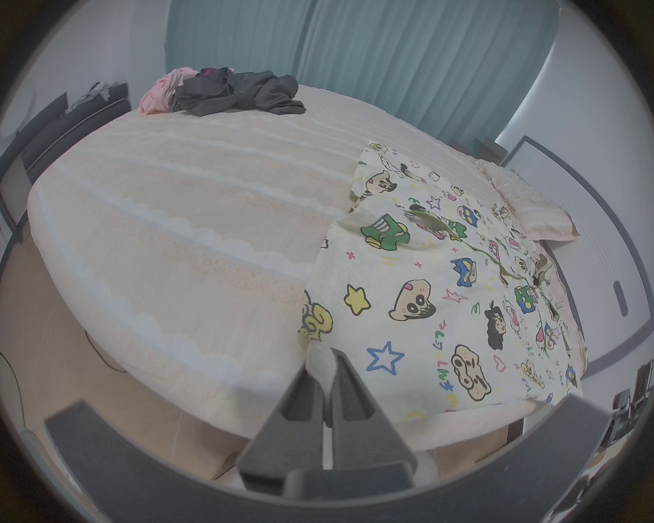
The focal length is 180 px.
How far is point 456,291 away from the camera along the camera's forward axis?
0.476ft

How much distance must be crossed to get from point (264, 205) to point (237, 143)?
0.508 ft

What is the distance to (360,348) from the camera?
0.323ft

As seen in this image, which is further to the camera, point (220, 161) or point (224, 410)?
point (220, 161)

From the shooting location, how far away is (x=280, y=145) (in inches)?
9.23

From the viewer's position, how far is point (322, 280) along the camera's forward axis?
0.395 ft

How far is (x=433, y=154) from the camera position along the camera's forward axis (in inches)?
19.71

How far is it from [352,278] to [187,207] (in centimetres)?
15.8

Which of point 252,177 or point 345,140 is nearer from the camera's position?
point 252,177

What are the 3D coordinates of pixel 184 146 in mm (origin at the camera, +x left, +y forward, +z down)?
(211, 188, -172)

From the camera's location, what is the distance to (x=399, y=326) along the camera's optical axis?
0.368 ft

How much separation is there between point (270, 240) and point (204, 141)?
0.751 feet

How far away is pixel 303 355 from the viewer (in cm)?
9.8

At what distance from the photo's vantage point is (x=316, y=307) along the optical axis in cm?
10.6

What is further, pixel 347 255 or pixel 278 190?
pixel 278 190

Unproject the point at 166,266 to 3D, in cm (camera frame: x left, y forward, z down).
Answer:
(11.5, 10.1, 0.4)

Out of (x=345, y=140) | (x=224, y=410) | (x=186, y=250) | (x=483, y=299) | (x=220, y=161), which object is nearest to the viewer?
(x=224, y=410)

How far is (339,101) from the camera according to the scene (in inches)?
26.02

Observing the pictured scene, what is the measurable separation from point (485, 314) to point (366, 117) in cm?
74.1

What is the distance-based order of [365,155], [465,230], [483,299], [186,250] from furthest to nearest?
[365,155] > [465,230] > [483,299] > [186,250]

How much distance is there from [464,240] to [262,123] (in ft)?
1.31

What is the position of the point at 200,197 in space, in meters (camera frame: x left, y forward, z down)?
(0.121, 0.142, -0.061)

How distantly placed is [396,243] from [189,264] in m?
0.17
